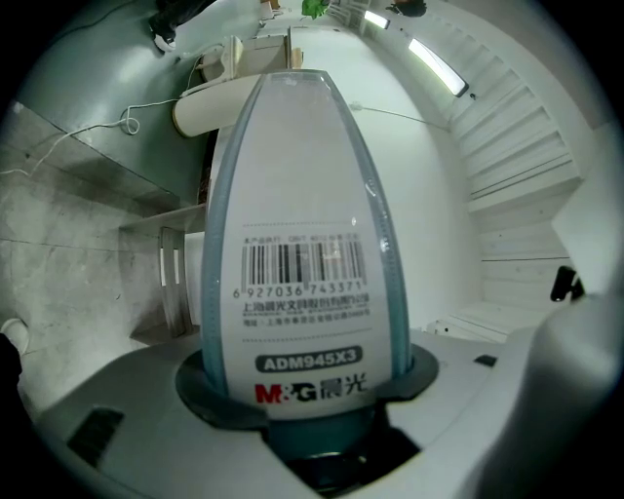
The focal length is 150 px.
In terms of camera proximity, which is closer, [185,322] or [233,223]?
[233,223]

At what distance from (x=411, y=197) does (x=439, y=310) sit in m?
1.00

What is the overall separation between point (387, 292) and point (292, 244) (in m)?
0.05

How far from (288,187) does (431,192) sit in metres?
1.51

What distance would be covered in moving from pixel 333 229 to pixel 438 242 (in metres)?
1.41

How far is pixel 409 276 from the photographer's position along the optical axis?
3.210ft

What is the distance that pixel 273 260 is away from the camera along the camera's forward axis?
61 millimetres

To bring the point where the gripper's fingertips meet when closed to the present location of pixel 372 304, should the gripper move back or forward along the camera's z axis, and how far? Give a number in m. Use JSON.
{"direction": "back", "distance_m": 0.051}

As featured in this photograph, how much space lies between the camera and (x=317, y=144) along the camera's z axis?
0.08 m

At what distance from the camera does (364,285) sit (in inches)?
2.41

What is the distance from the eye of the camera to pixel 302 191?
71mm

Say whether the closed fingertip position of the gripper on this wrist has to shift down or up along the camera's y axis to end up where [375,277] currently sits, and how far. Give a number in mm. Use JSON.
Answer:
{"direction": "up", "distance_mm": 41}

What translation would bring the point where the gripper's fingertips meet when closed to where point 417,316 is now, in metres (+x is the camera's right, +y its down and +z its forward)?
(0.828, 0.483, 0.858)

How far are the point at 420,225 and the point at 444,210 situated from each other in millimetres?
366

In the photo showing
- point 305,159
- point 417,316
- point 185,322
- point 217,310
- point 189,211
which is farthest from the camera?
point 417,316

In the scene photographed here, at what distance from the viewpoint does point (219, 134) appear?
0.96m

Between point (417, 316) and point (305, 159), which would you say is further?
point (417, 316)

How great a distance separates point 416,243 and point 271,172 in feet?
4.07

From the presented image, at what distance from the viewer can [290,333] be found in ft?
0.17

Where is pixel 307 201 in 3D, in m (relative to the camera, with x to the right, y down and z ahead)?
(-0.003, -0.023, 0.070)

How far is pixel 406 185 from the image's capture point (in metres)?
1.03

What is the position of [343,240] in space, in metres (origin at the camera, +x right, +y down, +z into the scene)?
(0.014, -0.004, 0.066)

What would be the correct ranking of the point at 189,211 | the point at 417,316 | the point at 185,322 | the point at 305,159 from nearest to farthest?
1. the point at 305,159
2. the point at 189,211
3. the point at 185,322
4. the point at 417,316

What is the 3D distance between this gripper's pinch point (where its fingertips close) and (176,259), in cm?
102.9

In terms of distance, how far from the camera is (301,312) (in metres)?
0.06

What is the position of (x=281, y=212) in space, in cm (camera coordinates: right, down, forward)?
(-1.5, -1.7, 6.7)
